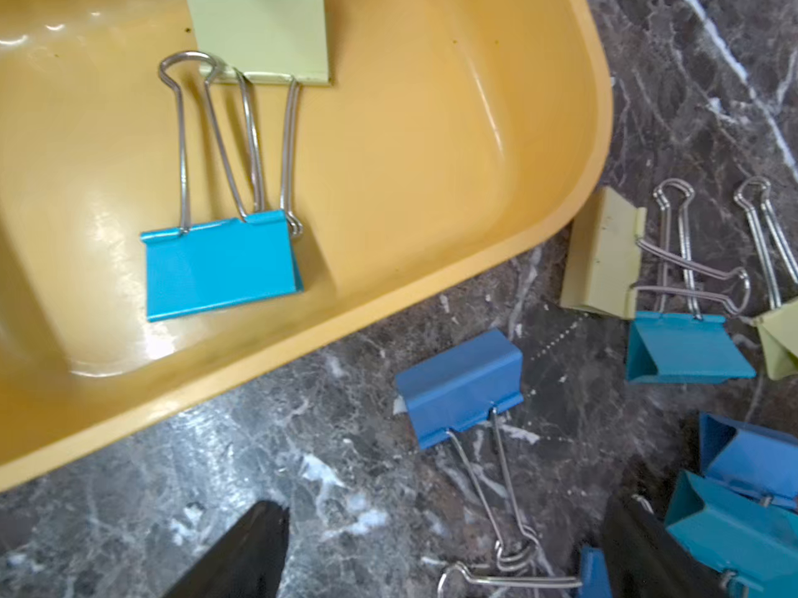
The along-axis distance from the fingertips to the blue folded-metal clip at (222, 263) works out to 7.8 centimetres.
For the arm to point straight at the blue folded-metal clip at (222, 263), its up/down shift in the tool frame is 2.7 centimetres up.
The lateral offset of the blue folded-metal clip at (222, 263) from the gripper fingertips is 8.1 centimetres left.
